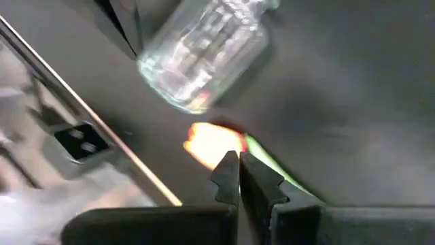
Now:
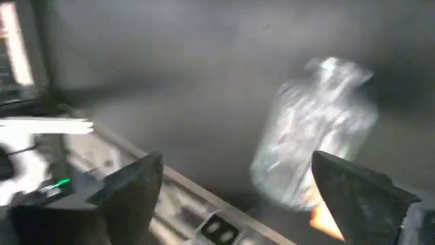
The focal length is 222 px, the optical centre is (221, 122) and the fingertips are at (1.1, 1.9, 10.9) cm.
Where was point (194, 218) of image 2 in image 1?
[56, 121]
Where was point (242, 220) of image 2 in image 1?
[113, 140]
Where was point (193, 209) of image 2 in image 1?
[59, 114]
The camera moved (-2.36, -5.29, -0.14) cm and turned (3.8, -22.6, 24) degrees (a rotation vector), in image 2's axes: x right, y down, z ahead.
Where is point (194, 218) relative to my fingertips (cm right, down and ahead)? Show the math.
Match in image 1: (56, 121)
Lens distortion: small
With the camera's turn undone = (56, 121) rotated by (-3.8, 22.6, -24) degrees = (176, 175)
Disparity in y = 175 - 218 = -43 px
Pixels from centre = 175 - 122 = 53 px
Depth = (focal length * move down - pixels from centre * move ahead) / disparity = (222 * (-5.29) - 53 * (-0.14)) / (-43) = (-1174.38 - (-7.42)) / (-43) = -1166.96 / (-43) = 27.1 cm
Right of the camera = (x - centre x) * depth / focal length = (194 - 221) * 27.1 / 222 = -3.3 cm
Down from the camera = (y - centre y) * depth / focal length = (218 - 122) * 27.1 / 222 = 11.7 cm
Offset = (right, down, depth) - fingertips = (-3.3, 11.7, 27.1) - (1.1, 1.9, 10.9) = (-4.4, 9.8, 16.2) cm
Is that point where the fingertips would close? no
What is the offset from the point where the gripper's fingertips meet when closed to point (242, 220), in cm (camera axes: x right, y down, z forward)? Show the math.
Match in image 1: (113, 140)
Lens distortion: small
With the camera's turn undone = (113, 140) rotated by (-3.8, 22.6, -24) degrees = (223, 174)
Disparity in y = 174 - 220 = -46 px
Pixels from centre = 174 - 122 = 52 px
Depth = (focal length * move down - pixels from centre * move ahead) / disparity = (222 * (-5.29) - 52 * (-0.14)) / (-46) = (-1174.38 - (-7.28)) / (-46) = -1167.1 / (-46) = 25.4 cm
Right of the camera = (x - centre x) * depth / focal length = (242 - 221) * 25.4 / 222 = 2.4 cm
Down from the camera = (y - centre y) * depth / focal length = (220 - 122) * 25.4 / 222 = 11.2 cm
Offset = (right, down, depth) - fingertips = (2.4, 11.2, 25.4) - (1.1, 1.9, 10.9) = (1.3, 9.3, 14.5) cm
Is that point where the fingertips would close? no
